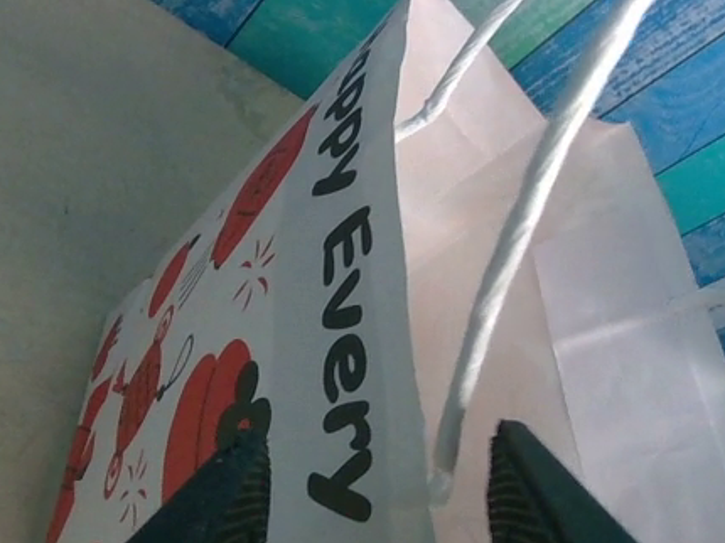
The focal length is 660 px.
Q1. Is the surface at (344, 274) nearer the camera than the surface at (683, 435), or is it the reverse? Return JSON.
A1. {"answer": "surface at (344, 274)"}

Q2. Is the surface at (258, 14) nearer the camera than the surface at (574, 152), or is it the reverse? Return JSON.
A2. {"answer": "surface at (574, 152)"}

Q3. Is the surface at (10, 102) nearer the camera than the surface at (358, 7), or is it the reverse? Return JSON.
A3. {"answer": "surface at (10, 102)"}

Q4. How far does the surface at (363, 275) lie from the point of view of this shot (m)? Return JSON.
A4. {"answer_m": 0.140}

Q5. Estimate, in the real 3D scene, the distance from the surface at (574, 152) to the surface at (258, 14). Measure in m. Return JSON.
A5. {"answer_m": 0.351}

